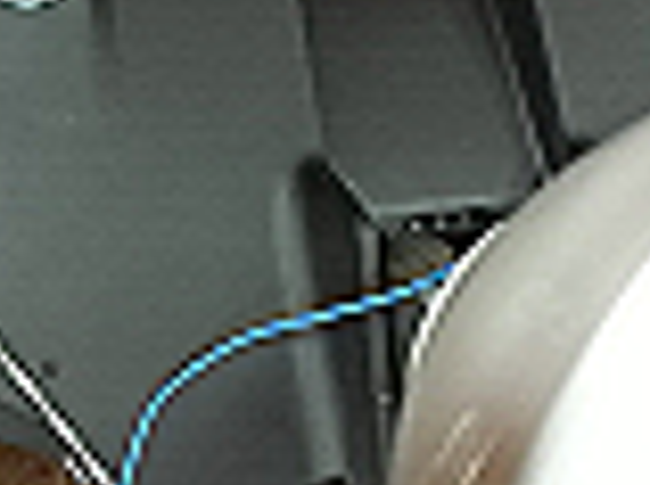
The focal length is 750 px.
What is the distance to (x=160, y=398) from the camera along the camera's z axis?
1.345 ft

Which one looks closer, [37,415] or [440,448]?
[440,448]

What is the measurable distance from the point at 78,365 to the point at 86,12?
0.695ft

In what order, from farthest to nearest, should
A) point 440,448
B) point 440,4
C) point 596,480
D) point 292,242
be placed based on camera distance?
point 440,4, point 292,242, point 440,448, point 596,480

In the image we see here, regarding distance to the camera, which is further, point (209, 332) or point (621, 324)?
point (209, 332)

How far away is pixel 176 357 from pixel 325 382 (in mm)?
85

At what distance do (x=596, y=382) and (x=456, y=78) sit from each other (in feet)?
1.51

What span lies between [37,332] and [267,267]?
0.452ft

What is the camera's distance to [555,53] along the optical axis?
0.57m

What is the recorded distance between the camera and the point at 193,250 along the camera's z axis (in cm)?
44.0

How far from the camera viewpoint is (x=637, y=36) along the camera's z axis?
0.60m

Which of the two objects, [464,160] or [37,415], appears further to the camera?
[464,160]

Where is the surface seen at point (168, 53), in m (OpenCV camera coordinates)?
(-0.098, -0.118, 0.452)

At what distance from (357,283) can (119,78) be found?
0.626ft

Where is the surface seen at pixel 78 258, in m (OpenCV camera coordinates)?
(-0.142, 0.010, 0.419)

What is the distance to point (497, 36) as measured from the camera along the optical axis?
1.904 feet

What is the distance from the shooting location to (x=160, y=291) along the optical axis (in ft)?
1.41

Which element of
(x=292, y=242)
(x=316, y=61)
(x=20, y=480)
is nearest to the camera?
(x=292, y=242)

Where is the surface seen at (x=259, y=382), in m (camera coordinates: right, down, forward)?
(-0.039, 0.080, 0.436)

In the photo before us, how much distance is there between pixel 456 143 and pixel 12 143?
305 mm

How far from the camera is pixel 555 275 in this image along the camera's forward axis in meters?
0.15

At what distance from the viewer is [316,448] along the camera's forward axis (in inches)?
16.74

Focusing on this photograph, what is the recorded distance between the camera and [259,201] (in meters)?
0.46
